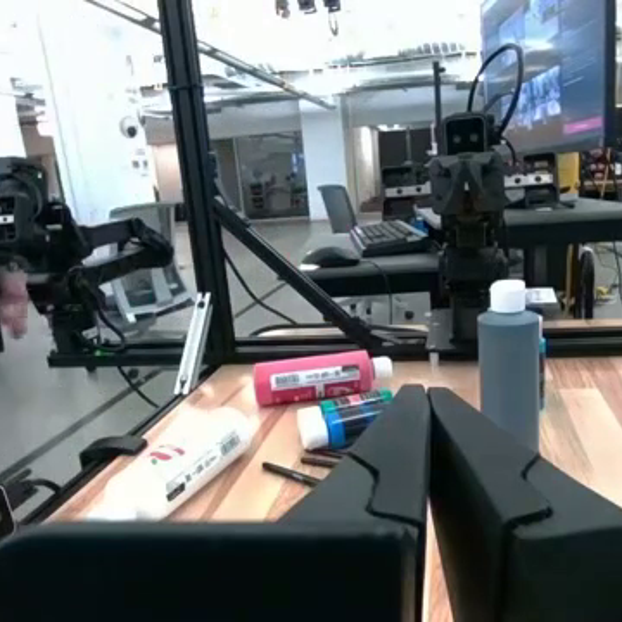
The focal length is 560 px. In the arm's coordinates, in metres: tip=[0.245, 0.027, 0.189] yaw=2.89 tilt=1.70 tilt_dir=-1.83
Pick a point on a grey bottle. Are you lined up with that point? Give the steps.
Grey bottle: pixel (505, 322)
Spot straight below the gripper: below the image
Error right in the image ≈ 0.088 m
Error up in the image ≈ 0.327 m
Image right, in the arm's axes = (cos(yaw), sin(yaw)) = (cos(2.89), sin(2.89)) = (-0.969, 0.249)
Image up, in the arm's axes = (-sin(yaw), cos(yaw)) = (-0.249, -0.969)
Move = error right × image right + error up × image up = 0.088 × (-0.969, 0.249) + 0.327 × (-0.249, -0.969) = (-0.167, -0.295) m
Goal = tip + move = (0.245, 0.027) + (-0.167, -0.295) = (0.078, -0.268) m
Distance to move = √((-0.167)² + (-0.295)²) = 0.339 m
Lined up (within 0.02 m)? 0.339 ≥ 0.02, so no
